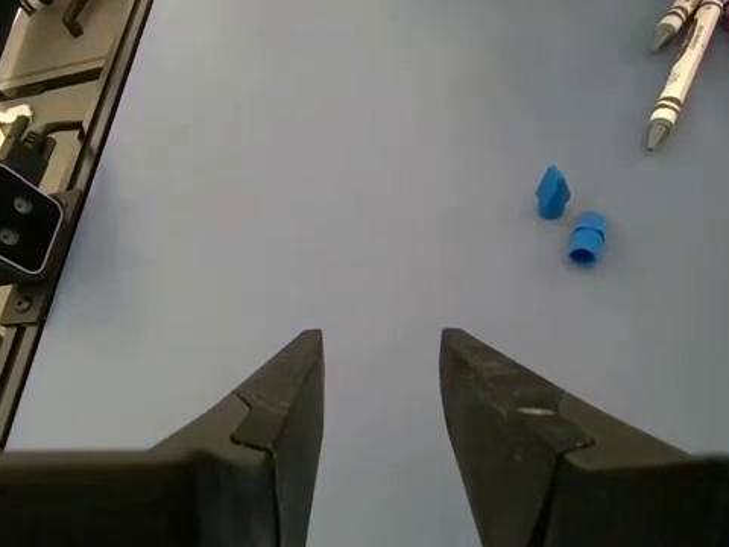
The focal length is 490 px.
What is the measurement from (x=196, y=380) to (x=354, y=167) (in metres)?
0.120

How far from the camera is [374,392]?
0.610 feet

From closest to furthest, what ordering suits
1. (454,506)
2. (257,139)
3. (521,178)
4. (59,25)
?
(454,506)
(521,178)
(257,139)
(59,25)

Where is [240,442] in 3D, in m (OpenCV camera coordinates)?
(-0.015, 0.021, 0.060)

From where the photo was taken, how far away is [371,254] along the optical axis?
213 mm

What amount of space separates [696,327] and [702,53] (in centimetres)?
12.1

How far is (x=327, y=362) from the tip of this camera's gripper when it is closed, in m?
0.090

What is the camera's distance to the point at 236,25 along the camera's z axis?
0.318 metres

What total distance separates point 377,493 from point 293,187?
0.142 meters

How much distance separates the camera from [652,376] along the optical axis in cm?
16.7

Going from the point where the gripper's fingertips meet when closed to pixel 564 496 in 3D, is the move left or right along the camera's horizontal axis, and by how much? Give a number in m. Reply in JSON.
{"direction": "right", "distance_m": 0.020}

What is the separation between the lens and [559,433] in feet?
0.212

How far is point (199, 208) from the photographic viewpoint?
25.0 cm

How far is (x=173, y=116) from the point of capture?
29.1cm

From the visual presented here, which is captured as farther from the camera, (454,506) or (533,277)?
(533,277)

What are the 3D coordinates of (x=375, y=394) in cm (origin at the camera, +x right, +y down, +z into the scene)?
(0.4, 4.5, 18.5)

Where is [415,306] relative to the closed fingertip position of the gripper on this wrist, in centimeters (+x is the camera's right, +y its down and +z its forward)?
(1.5, -0.5, 8.8)

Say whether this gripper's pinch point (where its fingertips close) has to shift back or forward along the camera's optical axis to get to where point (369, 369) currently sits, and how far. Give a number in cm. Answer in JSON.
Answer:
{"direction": "forward", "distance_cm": 8.1}

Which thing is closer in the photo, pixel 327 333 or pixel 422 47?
pixel 327 333

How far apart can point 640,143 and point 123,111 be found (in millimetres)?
287

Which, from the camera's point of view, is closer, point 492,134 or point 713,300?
point 713,300

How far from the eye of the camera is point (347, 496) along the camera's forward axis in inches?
6.75

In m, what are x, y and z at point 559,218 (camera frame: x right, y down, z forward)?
(0.077, -0.022, 0.200)

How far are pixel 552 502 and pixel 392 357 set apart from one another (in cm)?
12.7

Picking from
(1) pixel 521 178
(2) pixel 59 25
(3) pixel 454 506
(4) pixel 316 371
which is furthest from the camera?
(2) pixel 59 25

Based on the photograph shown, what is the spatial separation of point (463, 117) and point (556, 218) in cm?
6.9

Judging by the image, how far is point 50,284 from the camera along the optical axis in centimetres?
24.4
